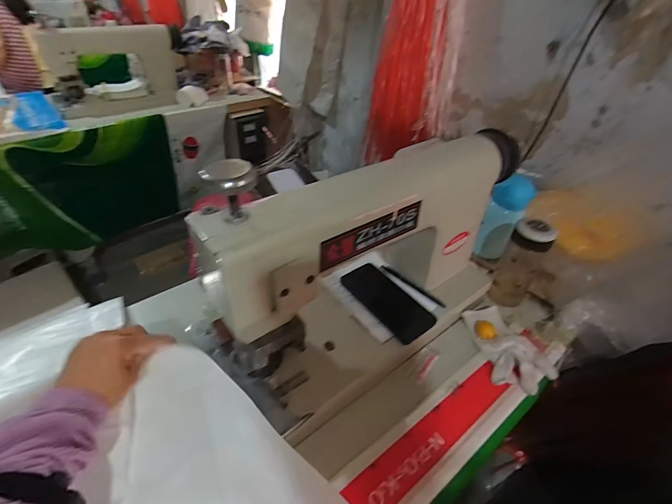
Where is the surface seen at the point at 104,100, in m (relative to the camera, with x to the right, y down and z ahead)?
(-0.984, -0.645, 1.484)

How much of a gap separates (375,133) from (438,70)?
25.8 cm

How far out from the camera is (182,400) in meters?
0.417

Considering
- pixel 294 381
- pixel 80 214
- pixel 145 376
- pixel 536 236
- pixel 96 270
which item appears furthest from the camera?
pixel 96 270

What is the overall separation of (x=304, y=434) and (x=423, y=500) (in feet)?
0.619

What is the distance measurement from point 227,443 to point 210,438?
0.020 metres

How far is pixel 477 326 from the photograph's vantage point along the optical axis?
0.617 metres

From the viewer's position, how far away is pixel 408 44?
984 mm

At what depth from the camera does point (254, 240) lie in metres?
0.332

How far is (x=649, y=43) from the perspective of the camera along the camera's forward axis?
2.354 feet

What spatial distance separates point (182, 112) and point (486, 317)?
4.920 ft

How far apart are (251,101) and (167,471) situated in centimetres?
161.5

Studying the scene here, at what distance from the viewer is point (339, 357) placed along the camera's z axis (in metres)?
0.517

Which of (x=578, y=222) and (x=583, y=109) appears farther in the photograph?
(x=578, y=222)

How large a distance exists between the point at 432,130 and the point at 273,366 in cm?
89.0

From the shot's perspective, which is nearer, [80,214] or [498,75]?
[498,75]

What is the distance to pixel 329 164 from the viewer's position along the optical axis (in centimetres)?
176.1

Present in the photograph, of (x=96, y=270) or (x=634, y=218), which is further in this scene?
(x=96, y=270)

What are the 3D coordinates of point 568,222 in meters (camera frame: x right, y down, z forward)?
(0.673, -0.085, 1.007)

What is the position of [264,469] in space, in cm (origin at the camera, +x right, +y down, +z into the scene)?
(-8.2, 24.8, 39.7)

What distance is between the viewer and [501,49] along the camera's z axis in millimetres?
939

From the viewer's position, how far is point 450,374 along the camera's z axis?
22.18 inches

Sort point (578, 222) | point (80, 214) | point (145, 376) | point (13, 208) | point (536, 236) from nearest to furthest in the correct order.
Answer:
point (145, 376) < point (536, 236) < point (578, 222) < point (13, 208) < point (80, 214)
